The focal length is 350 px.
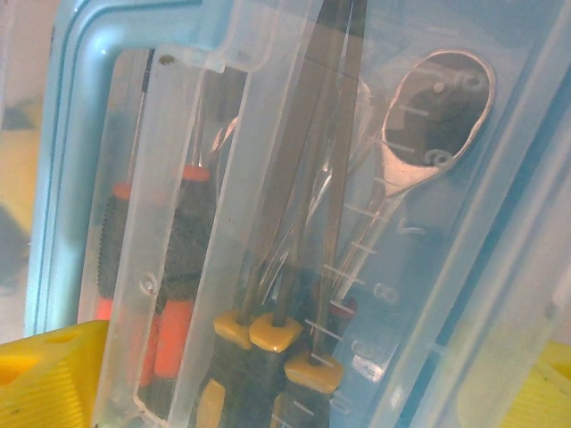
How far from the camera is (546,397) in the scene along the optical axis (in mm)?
63

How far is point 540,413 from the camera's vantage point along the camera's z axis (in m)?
0.07

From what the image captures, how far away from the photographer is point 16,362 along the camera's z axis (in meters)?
0.07

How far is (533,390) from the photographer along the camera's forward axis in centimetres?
6.6

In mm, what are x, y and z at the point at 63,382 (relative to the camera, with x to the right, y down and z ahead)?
(-45, 35, 71)

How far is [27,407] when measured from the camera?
6.2 centimetres

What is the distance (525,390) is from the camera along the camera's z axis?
6.8cm

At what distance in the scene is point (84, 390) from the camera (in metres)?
0.08

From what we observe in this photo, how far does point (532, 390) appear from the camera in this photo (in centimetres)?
6.6
